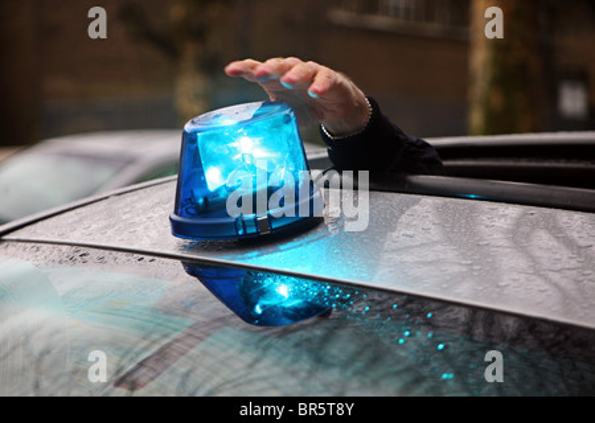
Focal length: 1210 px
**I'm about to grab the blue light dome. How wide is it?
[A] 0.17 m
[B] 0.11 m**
[A] 0.17 m

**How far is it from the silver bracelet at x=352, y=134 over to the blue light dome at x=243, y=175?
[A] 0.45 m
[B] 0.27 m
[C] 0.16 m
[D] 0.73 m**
[B] 0.27 m

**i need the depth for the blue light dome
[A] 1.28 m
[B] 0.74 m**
[A] 1.28 m

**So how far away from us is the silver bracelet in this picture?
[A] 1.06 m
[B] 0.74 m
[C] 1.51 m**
[C] 1.51 m

